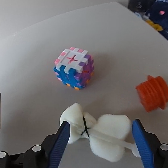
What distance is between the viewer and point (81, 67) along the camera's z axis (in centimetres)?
14.8

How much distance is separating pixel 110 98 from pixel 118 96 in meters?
0.012

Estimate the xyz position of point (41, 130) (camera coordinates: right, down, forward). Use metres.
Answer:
(-0.058, 0.059, 0.154)

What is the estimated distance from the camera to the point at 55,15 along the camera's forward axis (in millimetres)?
318

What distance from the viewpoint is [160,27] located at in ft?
1.020

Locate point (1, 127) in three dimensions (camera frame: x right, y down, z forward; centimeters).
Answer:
(-13.5, 6.6, 16.3)

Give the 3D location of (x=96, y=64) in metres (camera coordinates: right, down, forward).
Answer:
(0.019, -0.030, 0.198)

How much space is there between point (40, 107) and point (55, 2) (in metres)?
0.277

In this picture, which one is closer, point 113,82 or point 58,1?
point 113,82

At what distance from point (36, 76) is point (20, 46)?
0.120 meters

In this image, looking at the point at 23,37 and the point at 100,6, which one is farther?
the point at 100,6

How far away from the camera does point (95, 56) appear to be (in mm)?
207

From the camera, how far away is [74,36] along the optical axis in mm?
246

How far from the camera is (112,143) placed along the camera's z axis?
10.9 centimetres

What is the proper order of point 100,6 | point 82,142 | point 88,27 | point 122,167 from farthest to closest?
point 100,6
point 88,27
point 82,142
point 122,167

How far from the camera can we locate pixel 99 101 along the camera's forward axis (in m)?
0.164

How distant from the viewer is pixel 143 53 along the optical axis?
0.198 meters

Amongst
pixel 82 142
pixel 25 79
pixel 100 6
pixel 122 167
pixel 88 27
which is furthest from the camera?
pixel 100 6

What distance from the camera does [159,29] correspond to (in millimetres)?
315

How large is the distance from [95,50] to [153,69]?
103 mm

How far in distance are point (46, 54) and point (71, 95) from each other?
0.106 metres

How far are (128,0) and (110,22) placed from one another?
0.574 ft

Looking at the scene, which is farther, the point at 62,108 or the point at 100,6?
the point at 100,6
